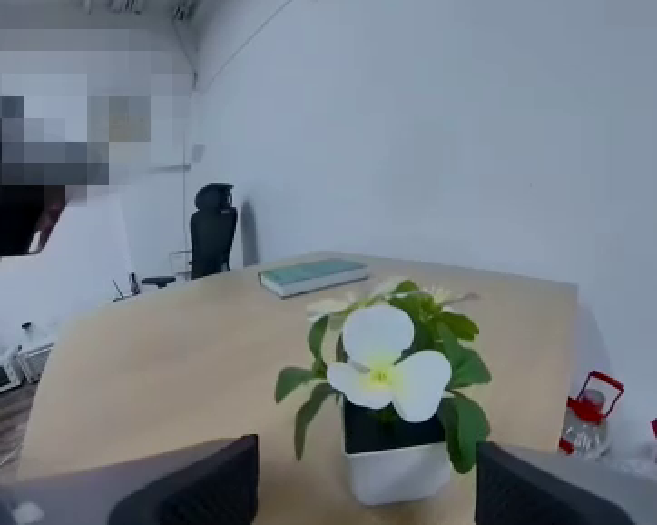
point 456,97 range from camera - 29.2 in.
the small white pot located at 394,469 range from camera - 4.8 in.
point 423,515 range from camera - 4.7 in.
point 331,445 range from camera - 7.4 in.
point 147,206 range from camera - 89.3 in.
